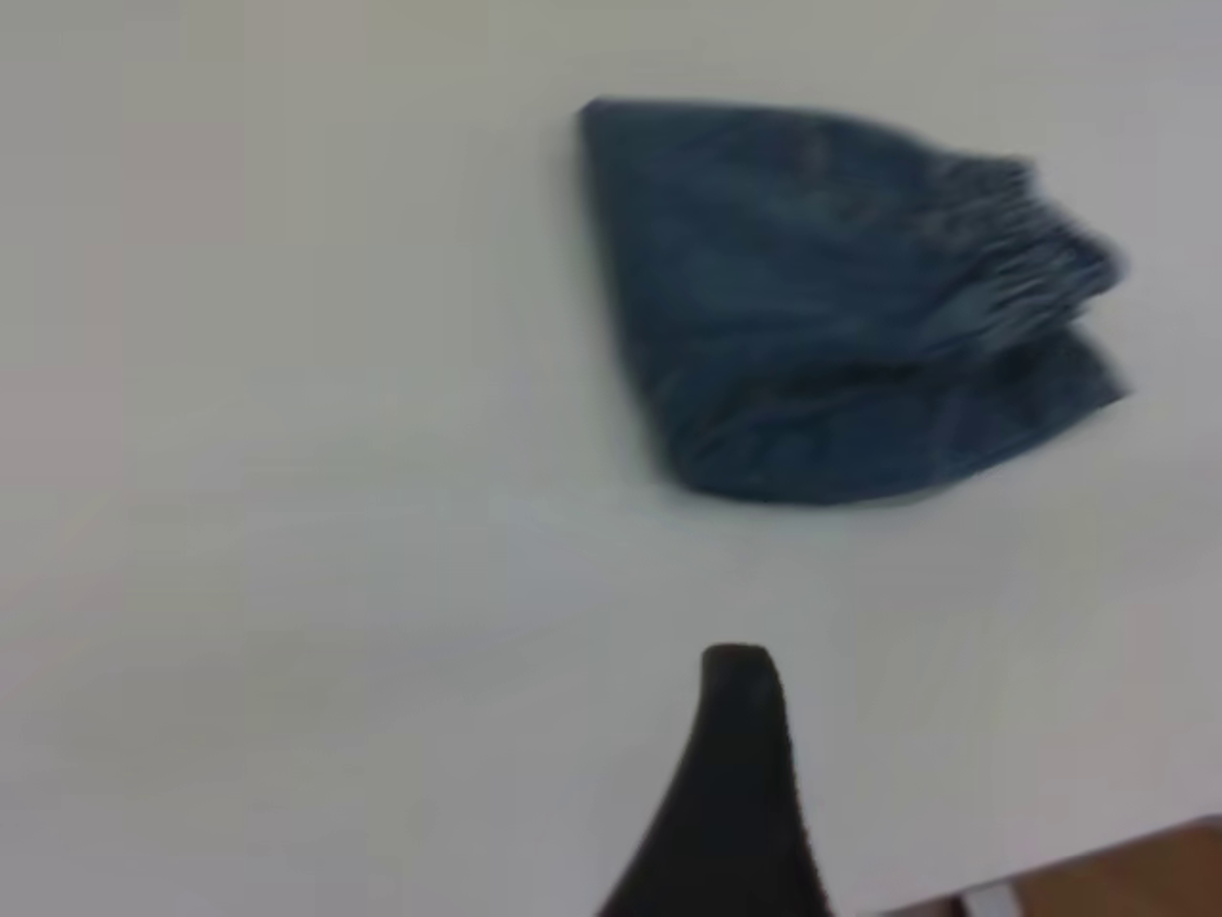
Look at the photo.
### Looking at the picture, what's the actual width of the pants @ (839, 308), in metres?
The pants @ (839, 308): about 0.246 metres.

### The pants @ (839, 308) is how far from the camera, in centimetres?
I'd say 59.3 centimetres.

